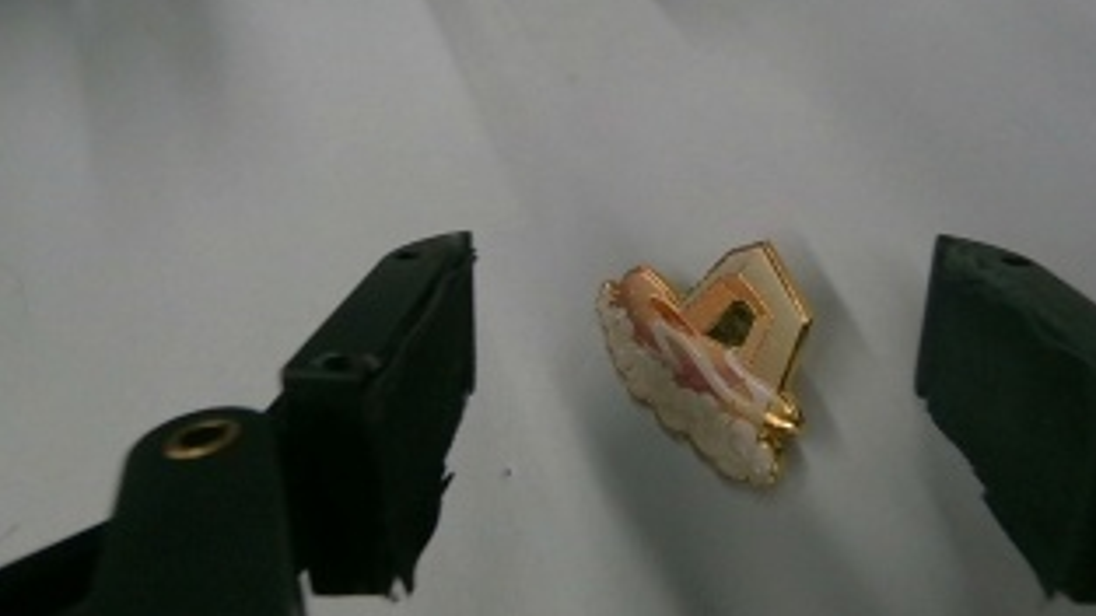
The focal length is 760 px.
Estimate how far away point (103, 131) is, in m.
0.19
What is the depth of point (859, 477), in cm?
10.3
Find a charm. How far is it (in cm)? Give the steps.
Location: (702, 348)
Endpoints: (698, 284), (739, 482)
Size in the image = sqrt((739 - 698)**2 + (482 - 284)**2) = 202 px
Physical size ~ 2.8 cm
Depth = focal length * physical size / size in the image = 760 * 2.8 / 202 = 10.5 cm
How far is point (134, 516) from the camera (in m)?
0.06
